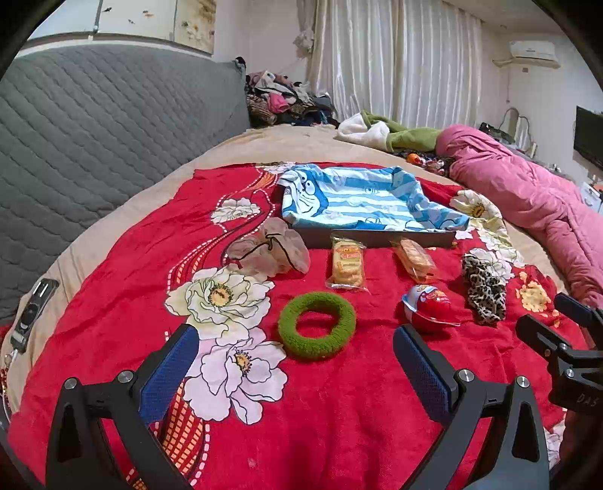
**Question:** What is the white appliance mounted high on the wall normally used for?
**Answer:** Cooling the air in a room

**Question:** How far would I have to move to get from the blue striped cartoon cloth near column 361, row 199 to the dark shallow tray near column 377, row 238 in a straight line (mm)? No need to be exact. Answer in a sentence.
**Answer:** The estimated distance from the dark shallow tray near column 377, row 238 to the blue striped cartoon cloth near column 361, row 199 is 177 mm.

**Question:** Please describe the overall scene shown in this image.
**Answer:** The image shows a bedroom in which several small items are laid out on a bed with a patterned cover. Robotic gripper jaws are visible in the foreground. Pale curtains and a wall-mounted air conditioner can be seen in the background.

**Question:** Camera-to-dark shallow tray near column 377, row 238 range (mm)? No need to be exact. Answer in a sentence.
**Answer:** The dark shallow tray near column 377, row 238 has a depth from the camera of 348 mm.

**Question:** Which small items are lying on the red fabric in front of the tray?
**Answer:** A green ring, two wrapped snacks, a red capsule, a scrunchie and a sheer pouch

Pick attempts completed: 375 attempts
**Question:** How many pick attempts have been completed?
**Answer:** 375 attempts

